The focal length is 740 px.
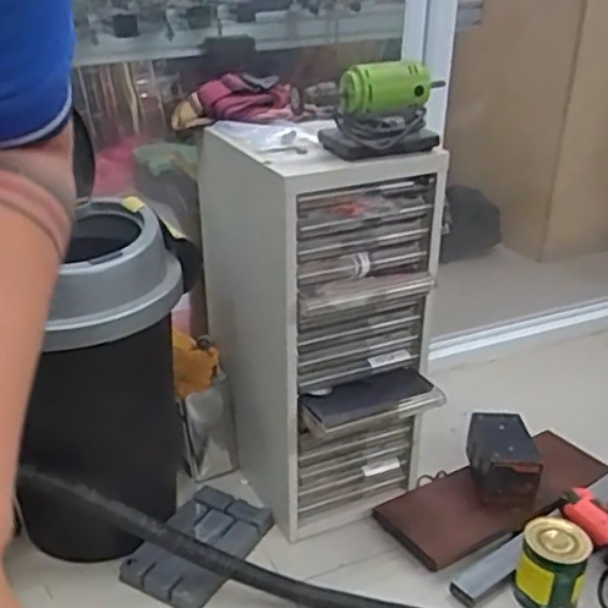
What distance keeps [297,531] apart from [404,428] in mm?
277

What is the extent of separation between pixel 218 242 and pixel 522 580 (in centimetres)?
80.4

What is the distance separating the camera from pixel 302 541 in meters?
1.361

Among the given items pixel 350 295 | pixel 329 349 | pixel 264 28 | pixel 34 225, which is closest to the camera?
pixel 34 225

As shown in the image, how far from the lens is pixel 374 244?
47.59 inches

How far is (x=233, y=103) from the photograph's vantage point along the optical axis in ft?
4.272

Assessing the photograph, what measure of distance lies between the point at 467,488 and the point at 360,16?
3.594ft

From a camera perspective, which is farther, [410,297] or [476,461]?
[476,461]

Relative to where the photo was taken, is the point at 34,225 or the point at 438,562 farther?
the point at 438,562

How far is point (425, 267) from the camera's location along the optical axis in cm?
123.2

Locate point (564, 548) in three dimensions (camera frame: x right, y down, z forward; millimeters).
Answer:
(429, 404, 1211)

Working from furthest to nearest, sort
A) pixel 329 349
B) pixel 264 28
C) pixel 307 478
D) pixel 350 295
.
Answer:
pixel 264 28 > pixel 307 478 > pixel 329 349 > pixel 350 295

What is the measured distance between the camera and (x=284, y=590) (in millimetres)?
1237

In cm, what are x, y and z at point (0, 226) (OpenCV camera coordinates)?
(-12.8, -3.2, 31.1)

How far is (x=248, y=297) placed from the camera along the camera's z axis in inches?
51.53

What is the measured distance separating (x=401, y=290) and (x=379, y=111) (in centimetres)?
29.3

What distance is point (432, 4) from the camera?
4.786 ft

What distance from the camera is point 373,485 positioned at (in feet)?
4.617

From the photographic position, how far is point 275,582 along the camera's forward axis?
1242 millimetres

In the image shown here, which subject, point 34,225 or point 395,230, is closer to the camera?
point 34,225

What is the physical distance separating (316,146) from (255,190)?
0.377ft

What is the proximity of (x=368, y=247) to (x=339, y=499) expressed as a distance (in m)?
0.499

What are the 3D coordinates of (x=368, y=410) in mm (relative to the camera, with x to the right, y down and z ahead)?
(108, 179, 1237)
